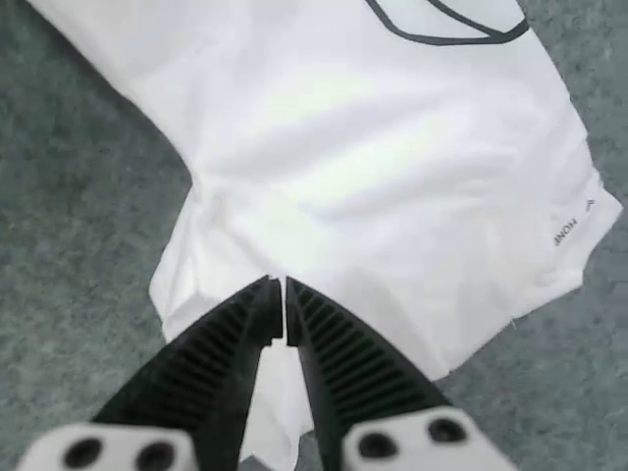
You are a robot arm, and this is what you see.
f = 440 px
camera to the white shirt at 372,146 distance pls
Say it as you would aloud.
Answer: Eighteen centimetres
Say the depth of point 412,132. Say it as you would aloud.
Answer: Nineteen centimetres
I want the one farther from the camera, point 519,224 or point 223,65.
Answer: Point 519,224
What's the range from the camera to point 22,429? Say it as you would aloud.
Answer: Eighteen centimetres
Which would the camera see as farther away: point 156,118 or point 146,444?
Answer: Point 156,118
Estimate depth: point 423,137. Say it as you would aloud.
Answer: Nineteen centimetres
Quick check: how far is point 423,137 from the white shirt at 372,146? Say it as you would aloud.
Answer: Two centimetres
